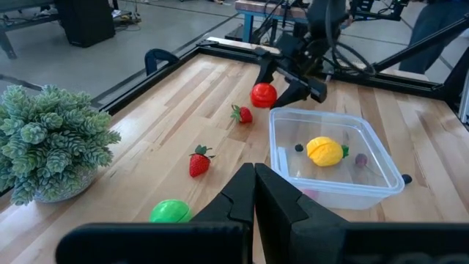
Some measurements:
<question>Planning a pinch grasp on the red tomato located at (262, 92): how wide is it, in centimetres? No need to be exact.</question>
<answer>About 5 centimetres</answer>
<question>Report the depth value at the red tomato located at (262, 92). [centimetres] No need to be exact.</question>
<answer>About 47 centimetres</answer>
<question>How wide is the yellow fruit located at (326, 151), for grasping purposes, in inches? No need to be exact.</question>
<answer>About 2 inches</answer>
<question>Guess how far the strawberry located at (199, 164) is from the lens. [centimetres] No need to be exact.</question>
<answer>About 36 centimetres</answer>
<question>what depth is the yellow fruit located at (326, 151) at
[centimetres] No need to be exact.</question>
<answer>About 38 centimetres</answer>
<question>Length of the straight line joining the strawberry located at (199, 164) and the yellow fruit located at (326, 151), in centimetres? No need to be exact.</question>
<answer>About 20 centimetres</answer>
